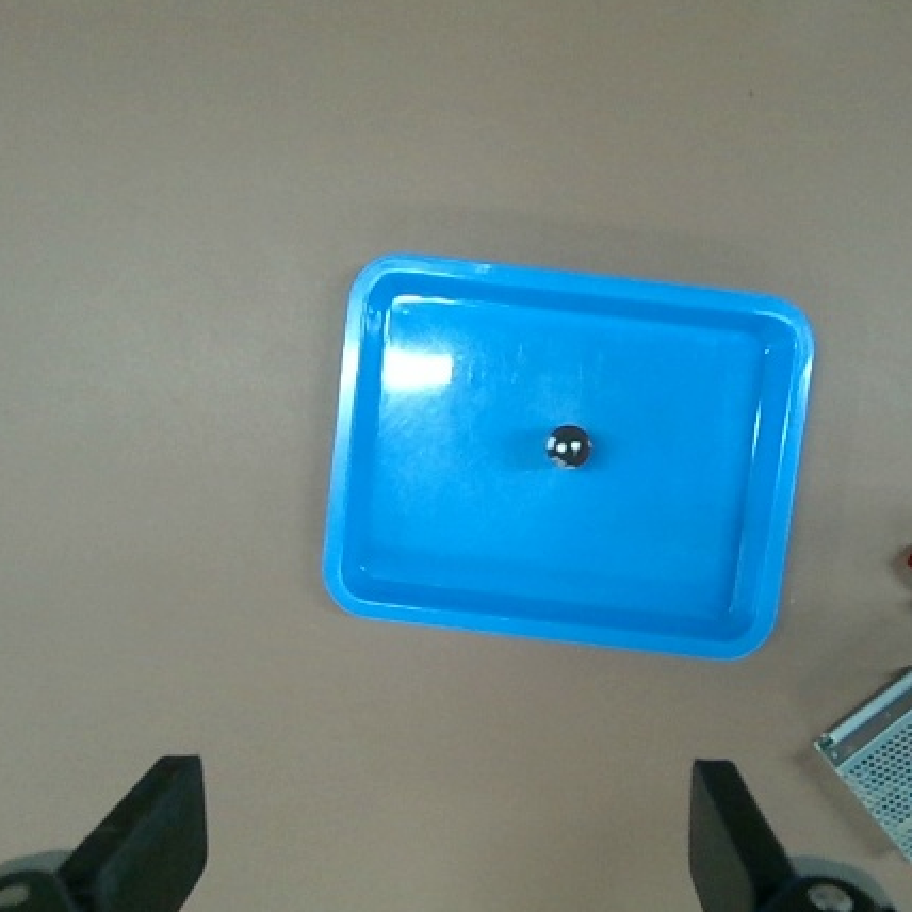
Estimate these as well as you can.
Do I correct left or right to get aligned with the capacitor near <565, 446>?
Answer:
right
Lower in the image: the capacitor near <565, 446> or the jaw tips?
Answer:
the jaw tips
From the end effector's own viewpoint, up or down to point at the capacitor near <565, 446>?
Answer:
up
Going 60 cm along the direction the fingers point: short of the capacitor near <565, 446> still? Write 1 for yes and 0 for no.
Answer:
0
